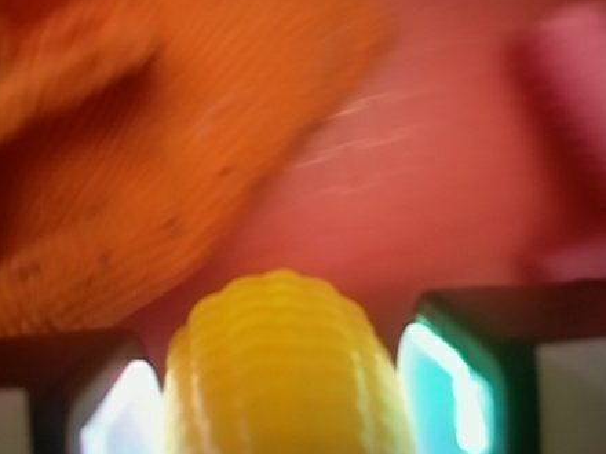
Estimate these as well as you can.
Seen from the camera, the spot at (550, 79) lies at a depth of 95 mm.
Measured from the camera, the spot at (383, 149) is 105 mm away.
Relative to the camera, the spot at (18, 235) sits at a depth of 76 mm.
